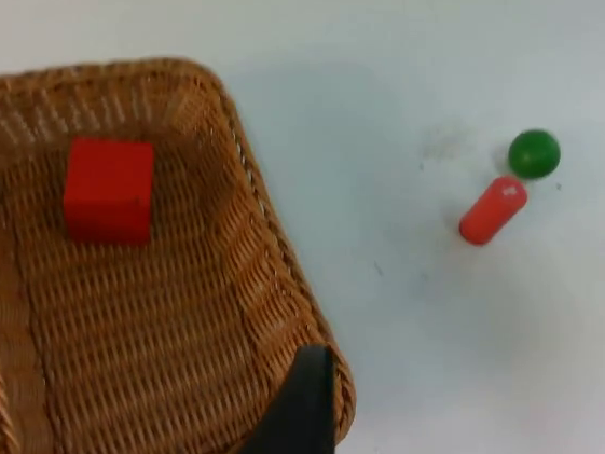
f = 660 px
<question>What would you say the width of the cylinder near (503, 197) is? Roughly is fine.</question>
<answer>0.03 meters.</answer>
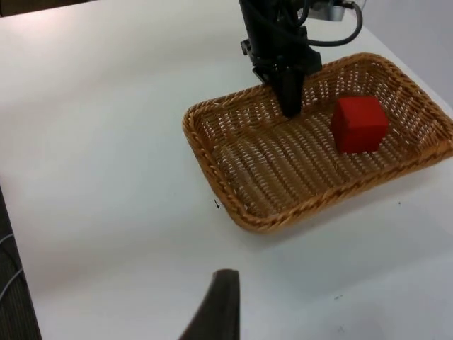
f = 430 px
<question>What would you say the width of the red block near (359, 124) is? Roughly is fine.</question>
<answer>0.08 meters.</answer>
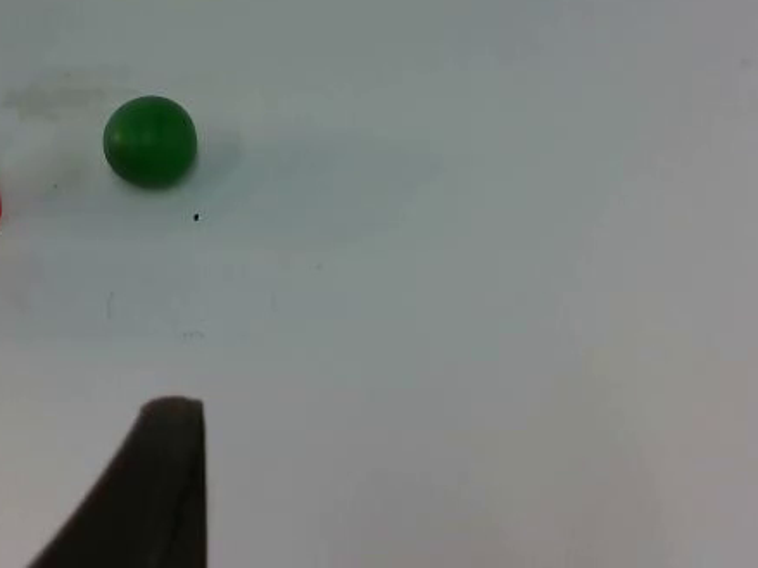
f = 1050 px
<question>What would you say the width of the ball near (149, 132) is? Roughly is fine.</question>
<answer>0.04 meters.</answer>
